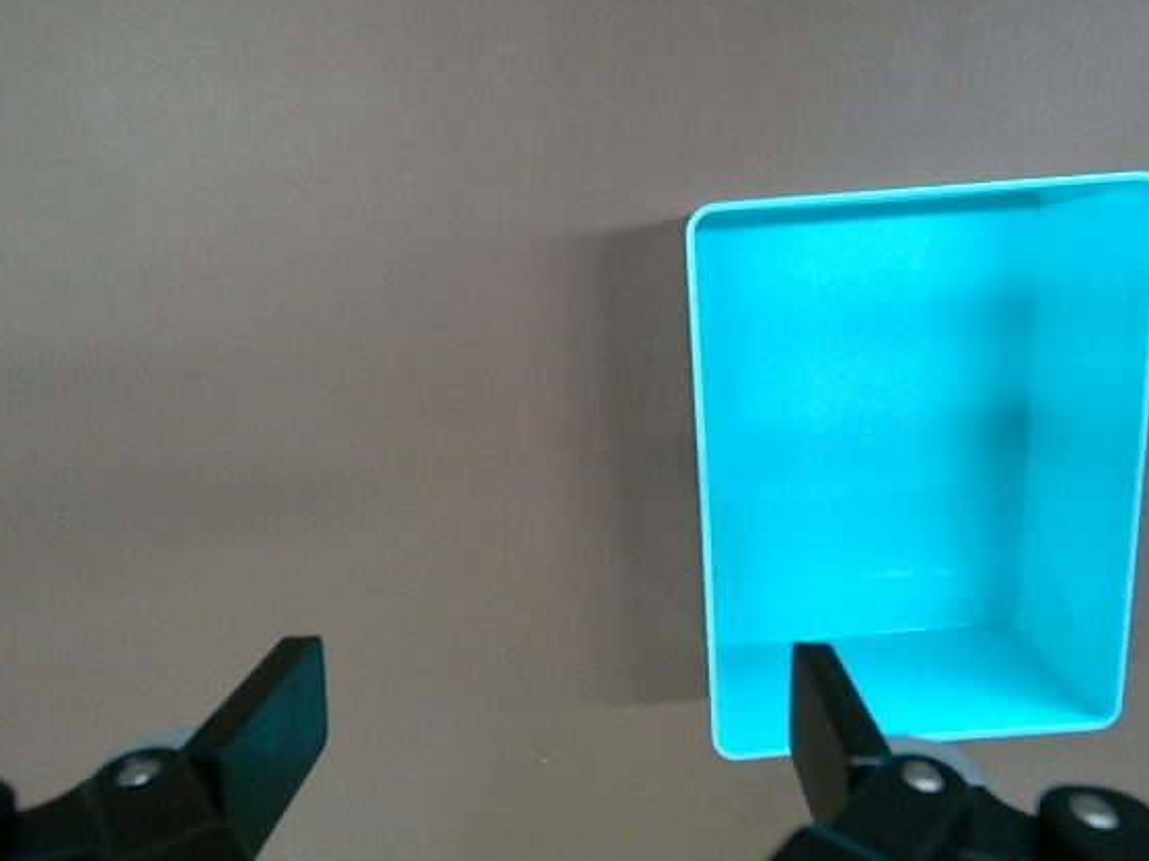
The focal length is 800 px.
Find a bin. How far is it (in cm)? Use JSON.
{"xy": [1135, 471], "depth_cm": 43.2}
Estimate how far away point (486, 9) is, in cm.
45.9
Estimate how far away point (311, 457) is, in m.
0.516
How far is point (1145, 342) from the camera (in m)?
0.417
